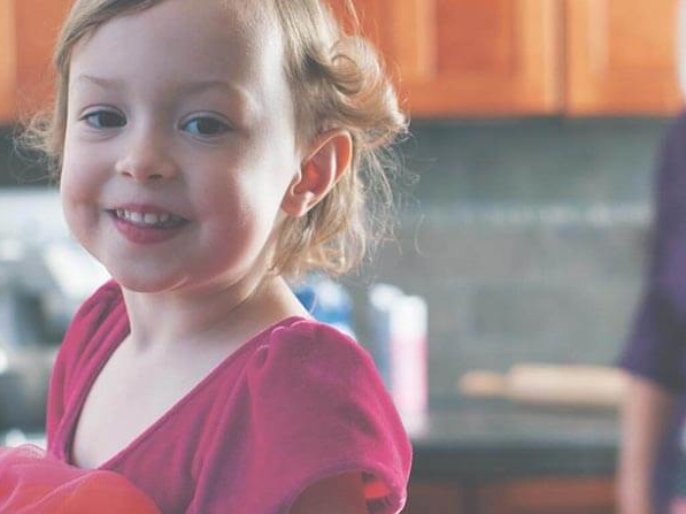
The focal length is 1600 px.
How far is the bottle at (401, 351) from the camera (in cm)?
306.4
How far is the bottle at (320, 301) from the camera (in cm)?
296.5
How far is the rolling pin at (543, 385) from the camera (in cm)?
290.2
